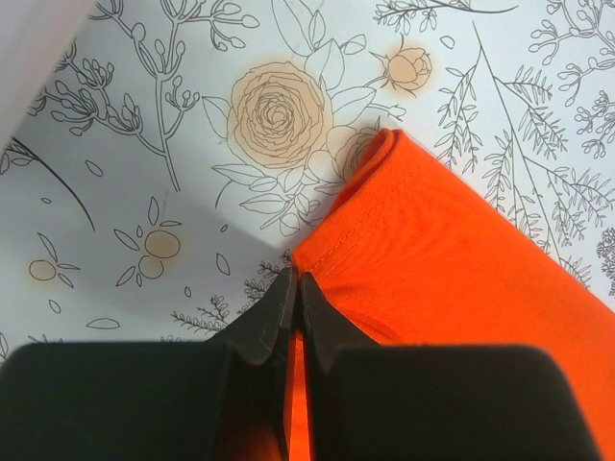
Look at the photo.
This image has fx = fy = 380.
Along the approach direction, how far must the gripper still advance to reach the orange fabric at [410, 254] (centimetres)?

Approximately 1.5 centimeters.

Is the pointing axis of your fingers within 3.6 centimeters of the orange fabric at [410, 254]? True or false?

False

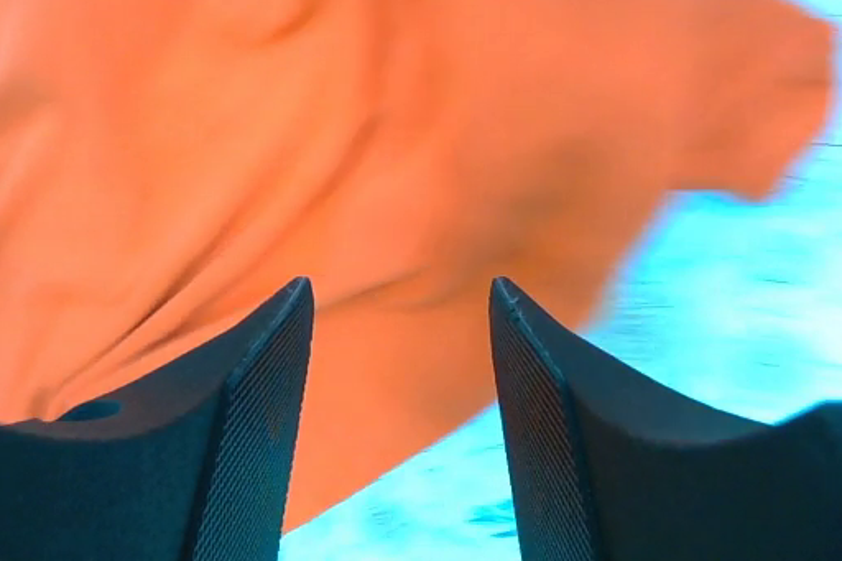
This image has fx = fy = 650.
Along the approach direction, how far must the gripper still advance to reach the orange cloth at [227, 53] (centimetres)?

Approximately 15.5 centimeters.

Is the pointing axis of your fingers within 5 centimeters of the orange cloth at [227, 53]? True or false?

False

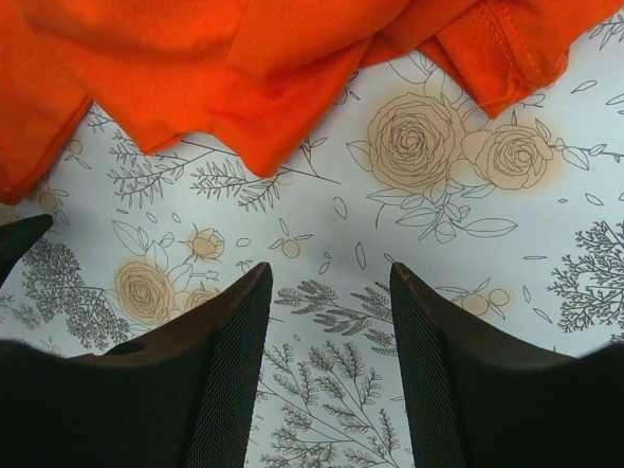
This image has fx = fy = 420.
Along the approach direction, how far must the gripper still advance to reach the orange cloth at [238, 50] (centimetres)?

Approximately 7.0 centimeters.

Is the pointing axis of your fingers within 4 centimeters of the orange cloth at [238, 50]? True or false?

False

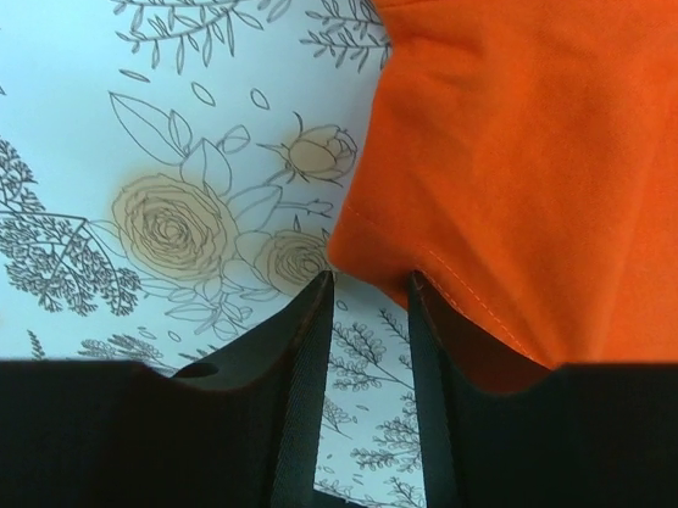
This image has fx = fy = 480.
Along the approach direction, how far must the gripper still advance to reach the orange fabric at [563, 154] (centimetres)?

Approximately 1.2 centimeters.

